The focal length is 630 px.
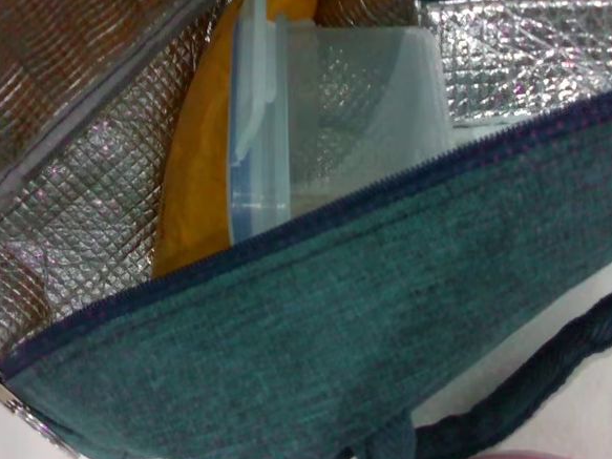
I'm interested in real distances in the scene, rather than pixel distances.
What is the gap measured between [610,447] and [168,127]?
0.221 metres

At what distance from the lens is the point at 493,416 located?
260 millimetres

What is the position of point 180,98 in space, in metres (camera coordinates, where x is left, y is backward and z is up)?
(0.054, -0.274, 0.056)

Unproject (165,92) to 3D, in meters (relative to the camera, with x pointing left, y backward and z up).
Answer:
(0.060, -0.272, 0.058)

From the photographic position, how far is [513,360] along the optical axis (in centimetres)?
27.3

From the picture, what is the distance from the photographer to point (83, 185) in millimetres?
272

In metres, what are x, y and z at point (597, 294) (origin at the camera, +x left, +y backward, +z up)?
(-0.125, -0.275, -0.028)

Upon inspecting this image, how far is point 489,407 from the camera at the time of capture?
0.262m

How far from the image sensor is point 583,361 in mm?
267

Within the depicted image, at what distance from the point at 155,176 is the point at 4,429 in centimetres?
15.9

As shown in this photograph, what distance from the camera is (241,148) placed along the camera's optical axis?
16.9 cm

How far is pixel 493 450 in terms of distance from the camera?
0.257 metres

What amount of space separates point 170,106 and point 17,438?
0.184m

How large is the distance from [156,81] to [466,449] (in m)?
0.197

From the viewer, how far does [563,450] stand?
253 mm

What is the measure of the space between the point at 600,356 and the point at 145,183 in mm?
206

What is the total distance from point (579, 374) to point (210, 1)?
0.710ft

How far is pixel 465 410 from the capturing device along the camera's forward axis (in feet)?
0.877
